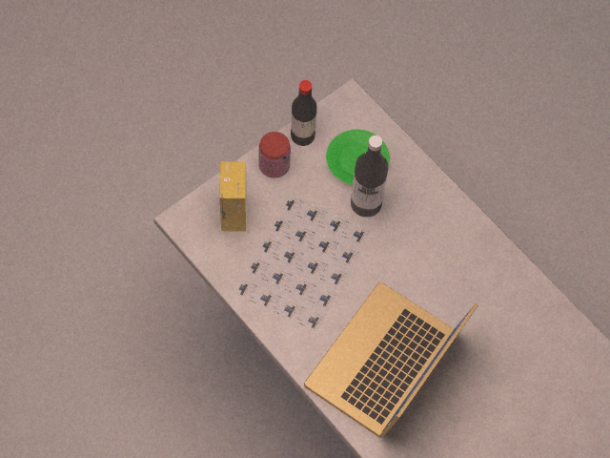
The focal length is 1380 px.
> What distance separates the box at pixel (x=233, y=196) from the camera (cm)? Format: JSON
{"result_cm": 311}
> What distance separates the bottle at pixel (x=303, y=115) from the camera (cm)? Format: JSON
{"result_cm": 325}
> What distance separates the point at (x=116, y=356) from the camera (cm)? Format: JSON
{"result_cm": 389}
